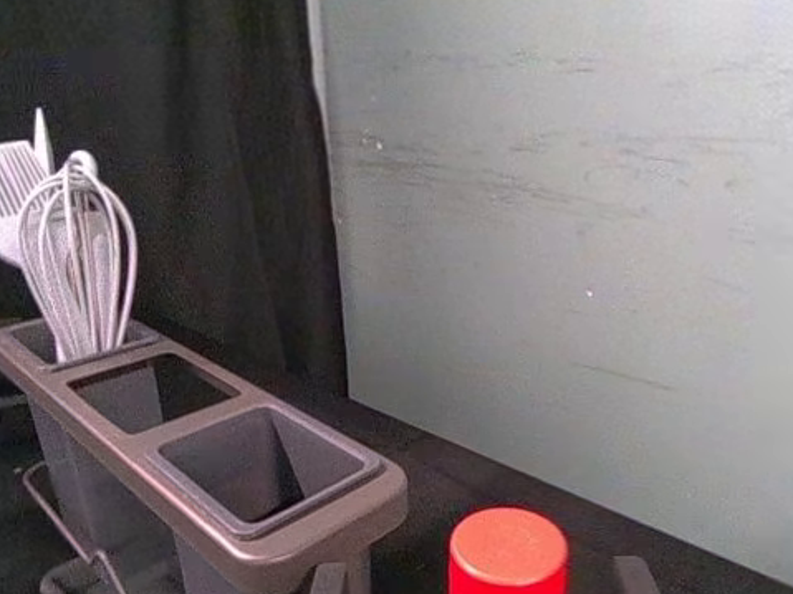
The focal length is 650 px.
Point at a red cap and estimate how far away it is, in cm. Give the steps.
Position in the image: (509, 555)
Opposite edges: (449, 581), (565, 581)
Apparent size = 565 - 449 = 116 px
Real size: about 2.8 cm
Depth = focal length * real size / apparent size = 650 * 2.8 / 116 = 15.7 cm
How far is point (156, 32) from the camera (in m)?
0.785
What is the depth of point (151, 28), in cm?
78.2
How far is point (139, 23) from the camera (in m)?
0.776
